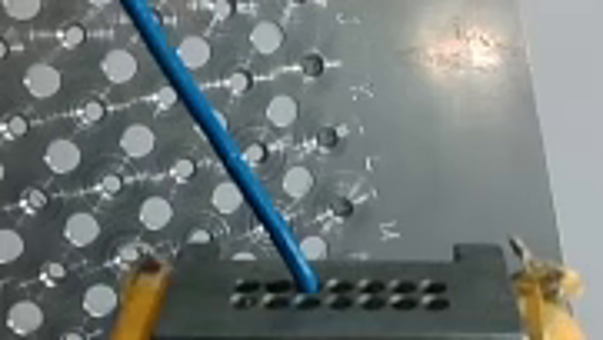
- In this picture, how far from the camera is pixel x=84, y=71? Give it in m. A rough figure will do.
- 0.27 meters.
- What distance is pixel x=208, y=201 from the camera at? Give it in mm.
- 281 millimeters.
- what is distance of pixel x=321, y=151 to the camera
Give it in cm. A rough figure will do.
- 30 centimeters.
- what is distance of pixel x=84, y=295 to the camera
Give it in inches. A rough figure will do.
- 11 inches.
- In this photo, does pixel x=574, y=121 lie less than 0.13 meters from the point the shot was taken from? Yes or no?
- No.
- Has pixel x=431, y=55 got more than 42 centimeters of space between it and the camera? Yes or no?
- No.
